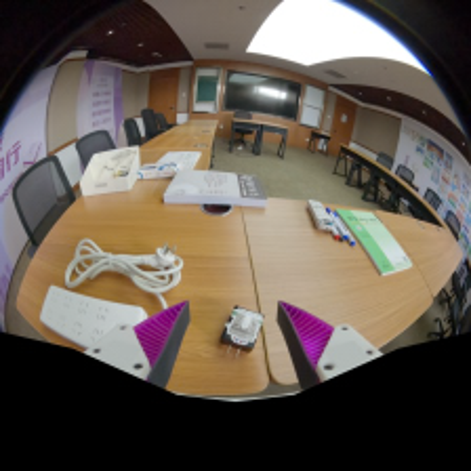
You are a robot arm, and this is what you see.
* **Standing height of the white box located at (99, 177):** 10.7 cm.
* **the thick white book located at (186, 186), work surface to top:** 2.7 cm.
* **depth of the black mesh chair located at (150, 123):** 193.0 cm.
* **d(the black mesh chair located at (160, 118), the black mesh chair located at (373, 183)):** 383.3 cm.
